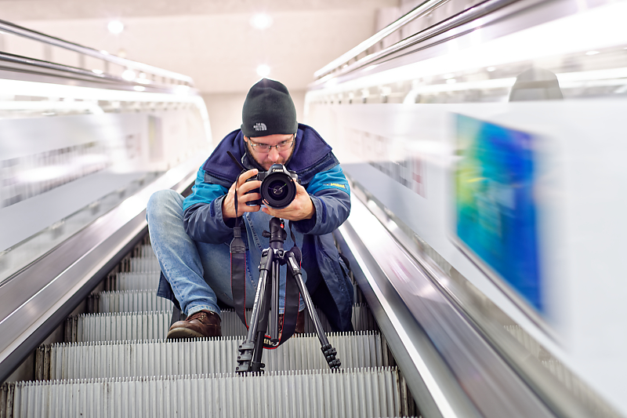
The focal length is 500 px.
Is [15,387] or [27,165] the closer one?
[15,387]

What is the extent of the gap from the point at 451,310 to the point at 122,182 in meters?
3.09

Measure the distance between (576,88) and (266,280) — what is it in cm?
115

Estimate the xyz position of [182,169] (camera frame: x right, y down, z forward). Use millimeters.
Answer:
(-1446, -432, 5527)

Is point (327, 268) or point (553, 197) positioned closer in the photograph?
point (553, 197)

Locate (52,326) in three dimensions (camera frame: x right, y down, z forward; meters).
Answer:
(-1.11, 0.50, 2.14)

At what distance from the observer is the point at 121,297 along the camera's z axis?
2.73 m

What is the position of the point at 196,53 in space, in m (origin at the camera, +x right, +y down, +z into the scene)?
(-3.21, -4.25, 13.75)

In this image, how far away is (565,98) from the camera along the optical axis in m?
1.08

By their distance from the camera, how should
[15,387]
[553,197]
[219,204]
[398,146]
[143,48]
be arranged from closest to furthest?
[553,197] < [15,387] < [219,204] < [398,146] < [143,48]

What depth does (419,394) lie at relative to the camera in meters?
1.51

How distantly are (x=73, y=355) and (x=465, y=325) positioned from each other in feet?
5.05

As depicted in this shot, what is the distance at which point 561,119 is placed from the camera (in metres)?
1.08

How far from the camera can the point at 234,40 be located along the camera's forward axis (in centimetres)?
1329

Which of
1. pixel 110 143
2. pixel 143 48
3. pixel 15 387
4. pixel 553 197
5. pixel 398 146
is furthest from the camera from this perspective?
pixel 143 48

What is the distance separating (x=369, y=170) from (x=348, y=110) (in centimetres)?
107

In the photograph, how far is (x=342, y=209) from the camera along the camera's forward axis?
2.21 m

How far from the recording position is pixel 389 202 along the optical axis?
2910mm

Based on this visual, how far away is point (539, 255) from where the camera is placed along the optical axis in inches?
46.1

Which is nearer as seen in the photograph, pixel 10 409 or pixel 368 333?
pixel 10 409

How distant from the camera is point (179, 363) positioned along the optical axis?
2020 mm

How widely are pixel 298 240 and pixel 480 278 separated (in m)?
1.04

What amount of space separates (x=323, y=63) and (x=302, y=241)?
1275 centimetres
